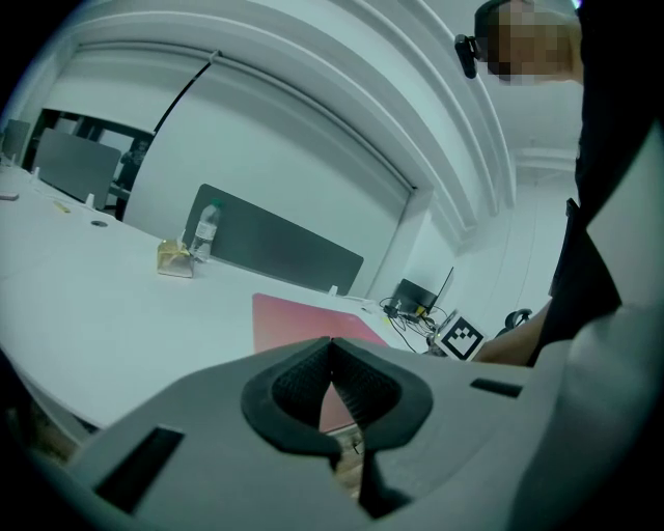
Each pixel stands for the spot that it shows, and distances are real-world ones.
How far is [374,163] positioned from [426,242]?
2.622ft

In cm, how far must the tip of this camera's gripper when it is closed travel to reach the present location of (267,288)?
48.3

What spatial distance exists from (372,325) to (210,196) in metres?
0.82

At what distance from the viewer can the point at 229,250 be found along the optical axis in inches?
21.03

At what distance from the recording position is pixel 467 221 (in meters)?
1.57

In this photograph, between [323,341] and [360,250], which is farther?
[360,250]

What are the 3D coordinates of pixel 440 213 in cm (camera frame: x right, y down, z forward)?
(101.9, -47.9, 126.9)

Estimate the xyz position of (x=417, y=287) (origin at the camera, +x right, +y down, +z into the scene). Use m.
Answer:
(0.699, 0.199, 1.185)

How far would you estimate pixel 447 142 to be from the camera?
0.92 meters

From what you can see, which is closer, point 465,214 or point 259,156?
point 259,156

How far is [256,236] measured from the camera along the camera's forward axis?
566 millimetres

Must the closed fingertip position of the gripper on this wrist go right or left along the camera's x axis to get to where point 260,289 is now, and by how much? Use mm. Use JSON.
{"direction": "left", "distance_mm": 248}

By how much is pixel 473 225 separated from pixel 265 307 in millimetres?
2393

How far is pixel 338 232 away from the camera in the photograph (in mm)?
1033

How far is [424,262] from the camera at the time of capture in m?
1.31

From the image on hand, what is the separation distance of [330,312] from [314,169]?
0.81 meters

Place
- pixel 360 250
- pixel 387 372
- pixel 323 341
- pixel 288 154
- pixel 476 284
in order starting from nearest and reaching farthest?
pixel 387 372 < pixel 323 341 < pixel 288 154 < pixel 360 250 < pixel 476 284

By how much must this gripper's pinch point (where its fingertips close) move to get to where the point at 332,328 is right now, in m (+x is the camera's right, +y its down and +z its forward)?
(-0.008, 0.148, 0.357)

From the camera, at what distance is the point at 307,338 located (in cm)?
35.5

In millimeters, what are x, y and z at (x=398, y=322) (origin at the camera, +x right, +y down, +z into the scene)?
(394, 347, 855)

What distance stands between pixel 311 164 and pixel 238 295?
0.82 meters

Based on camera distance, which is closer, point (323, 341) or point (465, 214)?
point (323, 341)

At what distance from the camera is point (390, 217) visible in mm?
1221

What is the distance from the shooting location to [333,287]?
31.51 inches

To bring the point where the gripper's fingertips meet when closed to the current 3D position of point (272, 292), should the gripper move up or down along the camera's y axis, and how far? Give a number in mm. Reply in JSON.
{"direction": "down", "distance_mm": 48}

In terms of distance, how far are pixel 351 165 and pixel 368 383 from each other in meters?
1.15

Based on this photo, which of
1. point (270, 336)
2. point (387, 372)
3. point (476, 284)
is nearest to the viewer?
point (387, 372)
